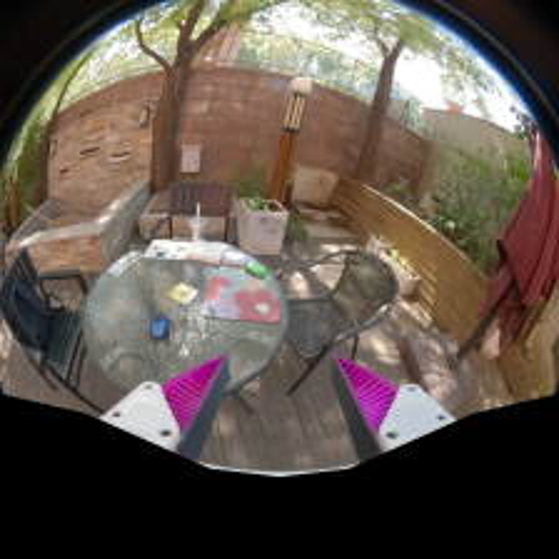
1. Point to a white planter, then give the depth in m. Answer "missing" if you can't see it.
[260, 225], 2.2m
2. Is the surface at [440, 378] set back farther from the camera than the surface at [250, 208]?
no
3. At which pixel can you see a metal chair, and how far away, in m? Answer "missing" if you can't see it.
[343, 295], 1.3m
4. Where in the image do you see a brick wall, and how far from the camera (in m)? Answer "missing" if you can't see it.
[225, 126], 2.8m
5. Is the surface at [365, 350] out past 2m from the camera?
no
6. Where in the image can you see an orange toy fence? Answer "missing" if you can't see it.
missing
